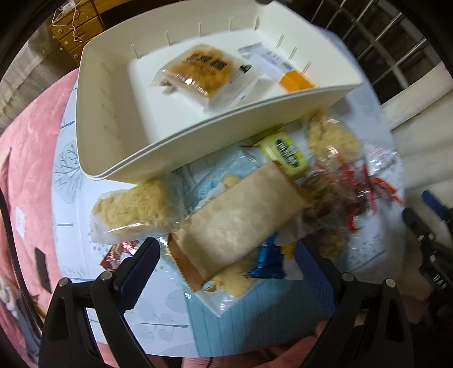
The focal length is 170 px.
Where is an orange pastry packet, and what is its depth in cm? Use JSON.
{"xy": [202, 72], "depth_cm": 16.3}
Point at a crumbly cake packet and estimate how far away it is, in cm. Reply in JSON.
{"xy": [133, 209], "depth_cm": 14.3}
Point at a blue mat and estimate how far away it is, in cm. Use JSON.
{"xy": [255, 320], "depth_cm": 17.8}
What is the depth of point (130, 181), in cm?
14.5
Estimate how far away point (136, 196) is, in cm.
15.1
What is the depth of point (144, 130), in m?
0.194
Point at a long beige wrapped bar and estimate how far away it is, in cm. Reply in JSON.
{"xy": [241, 224], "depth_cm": 14.0}
